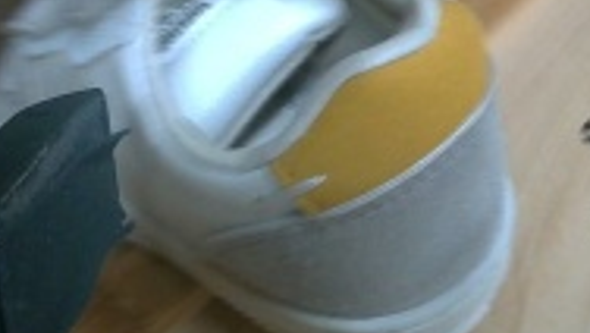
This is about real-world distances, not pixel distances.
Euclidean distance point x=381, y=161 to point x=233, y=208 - 0.029 metres
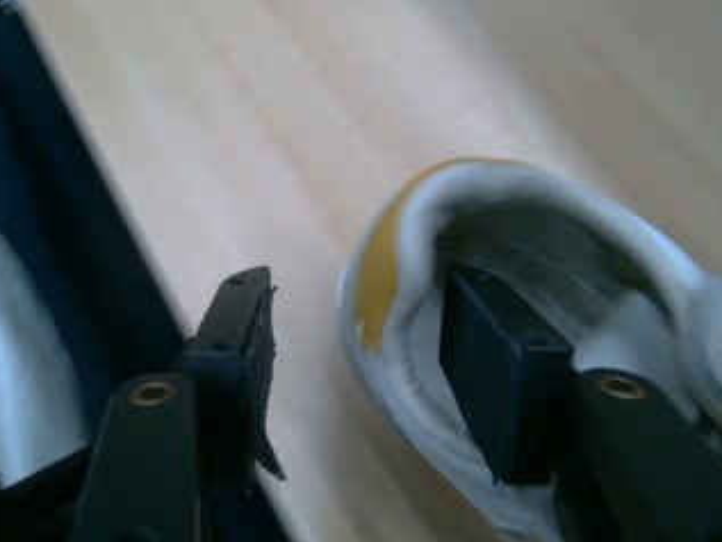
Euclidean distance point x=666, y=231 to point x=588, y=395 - 0.105 metres
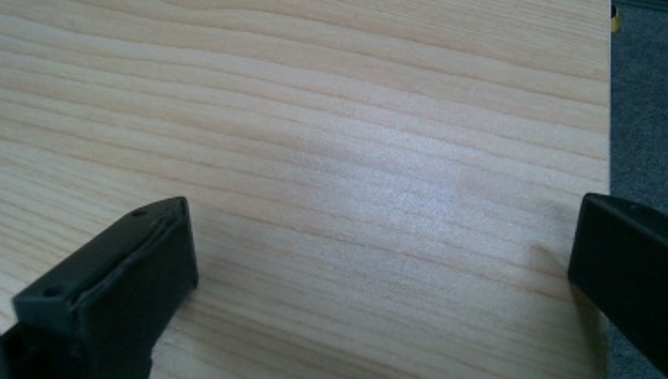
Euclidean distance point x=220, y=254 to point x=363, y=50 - 0.081 metres
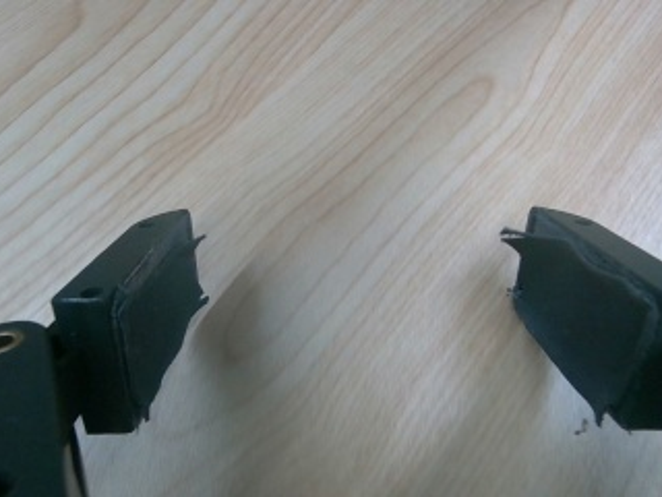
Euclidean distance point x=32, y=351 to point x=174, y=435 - 0.048 metres
